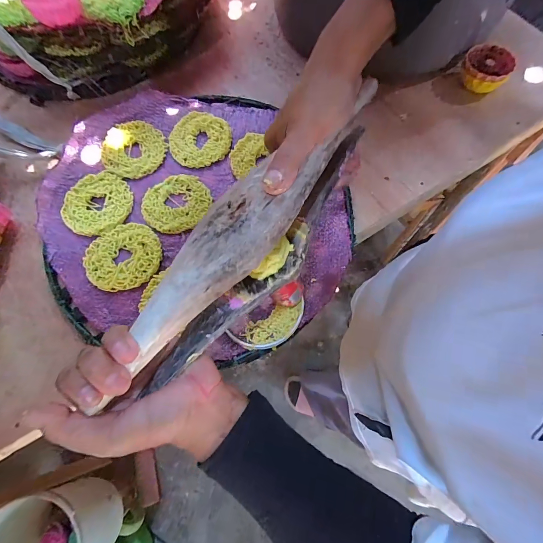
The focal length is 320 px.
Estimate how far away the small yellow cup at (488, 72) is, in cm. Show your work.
Opposite edges: (461, 68), (515, 68)
Physical size ≈ 7.4 cm
Size in the image = 515 - 461 = 54 px
Depth = focal length × physical size / size in the image = 320 × 7.4 / 54 = 43.9 cm
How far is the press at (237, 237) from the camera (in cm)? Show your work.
Opposite edges: (376, 81), (136, 396)
Physical size ≈ 30.3 cm
Size in the image = √((376 - 136)² + (396 - 81)²) = 396 px
Depth = focal length × physical size / size in the image = 320 × 30.3 / 396 = 24.5 cm
